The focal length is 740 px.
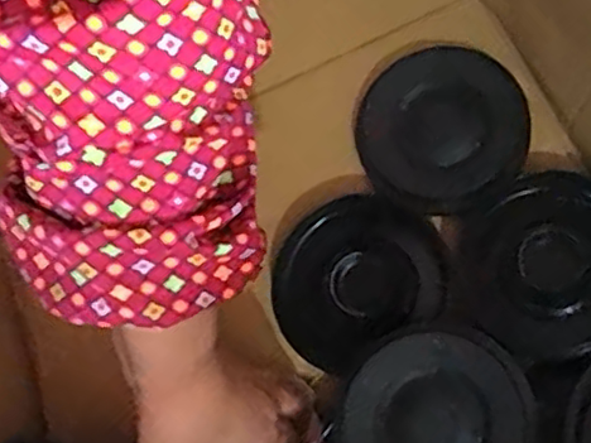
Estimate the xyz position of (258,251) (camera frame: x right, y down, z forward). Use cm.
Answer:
(-1.7, 1.4, 36.0)

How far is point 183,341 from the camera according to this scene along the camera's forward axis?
0.39 m

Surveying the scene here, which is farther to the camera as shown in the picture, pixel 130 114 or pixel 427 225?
pixel 427 225

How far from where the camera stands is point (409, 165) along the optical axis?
1.720 feet

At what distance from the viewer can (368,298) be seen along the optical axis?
510 mm

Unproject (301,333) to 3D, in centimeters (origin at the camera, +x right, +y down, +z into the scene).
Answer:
(0.5, 7.6, 50.8)

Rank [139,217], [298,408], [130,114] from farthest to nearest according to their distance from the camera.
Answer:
[298,408] > [139,217] > [130,114]

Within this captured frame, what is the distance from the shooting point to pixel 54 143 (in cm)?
30.3

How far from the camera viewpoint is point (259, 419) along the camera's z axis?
439 millimetres

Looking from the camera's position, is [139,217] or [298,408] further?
[298,408]

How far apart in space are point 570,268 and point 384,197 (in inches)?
5.47

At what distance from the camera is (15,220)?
35.5 cm

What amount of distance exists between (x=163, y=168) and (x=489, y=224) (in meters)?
0.26

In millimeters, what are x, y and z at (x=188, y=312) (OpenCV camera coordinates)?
(-47, 41, 349)

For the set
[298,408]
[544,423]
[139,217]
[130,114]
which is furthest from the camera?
[298,408]

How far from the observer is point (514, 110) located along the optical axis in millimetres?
506

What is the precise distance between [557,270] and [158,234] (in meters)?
0.28

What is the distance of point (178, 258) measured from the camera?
34.3 centimetres

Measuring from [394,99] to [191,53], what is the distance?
0.28m

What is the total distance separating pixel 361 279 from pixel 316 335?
49mm

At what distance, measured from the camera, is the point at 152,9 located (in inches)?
10.34

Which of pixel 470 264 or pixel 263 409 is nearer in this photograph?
pixel 263 409

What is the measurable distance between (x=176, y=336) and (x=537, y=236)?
247mm
